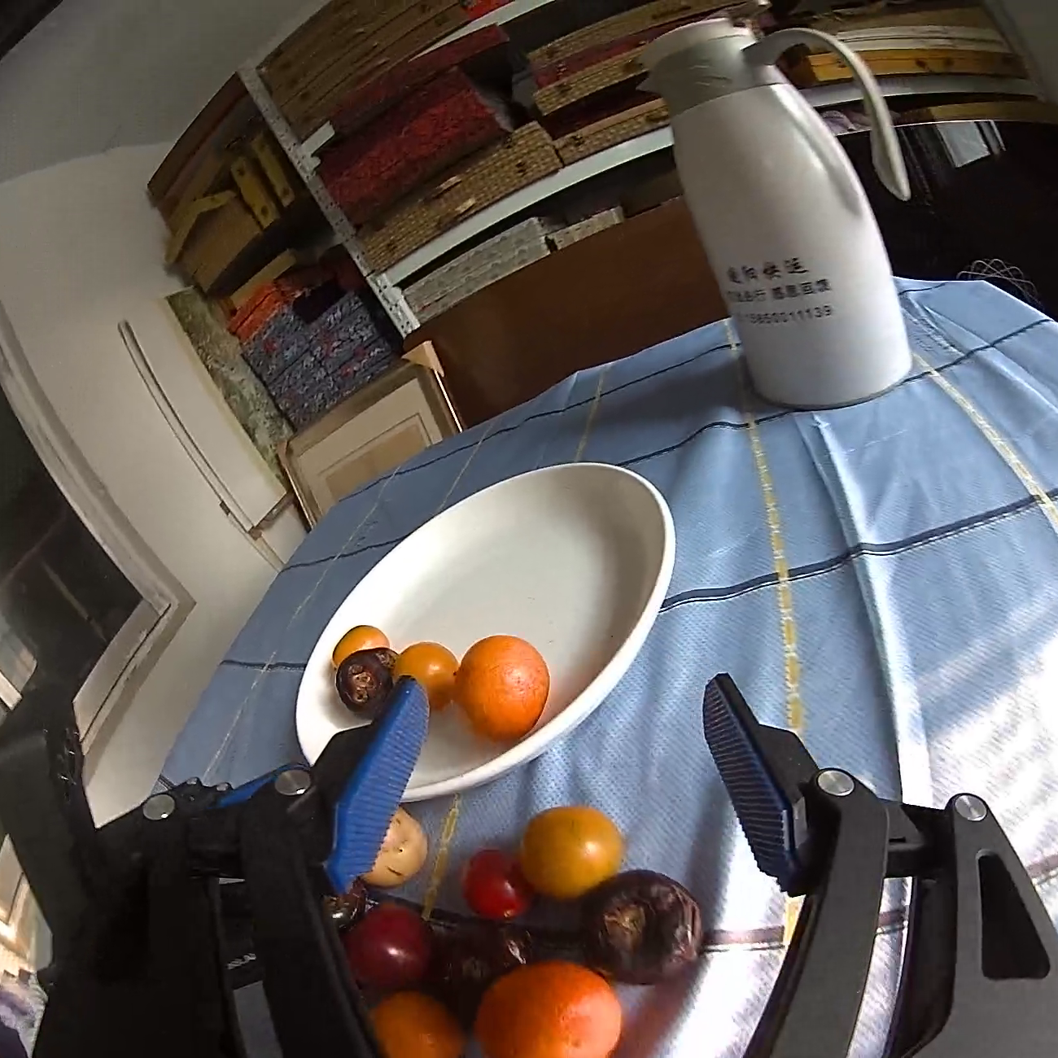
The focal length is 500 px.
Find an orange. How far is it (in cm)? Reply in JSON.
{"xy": [503, 677], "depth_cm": 20.0}
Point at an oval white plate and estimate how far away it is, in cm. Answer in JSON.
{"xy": [557, 556], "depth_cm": 32.4}
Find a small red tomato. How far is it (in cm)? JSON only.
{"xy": [498, 890], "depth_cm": 15.1}
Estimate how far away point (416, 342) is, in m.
1.172
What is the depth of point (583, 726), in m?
0.220
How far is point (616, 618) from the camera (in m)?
0.251
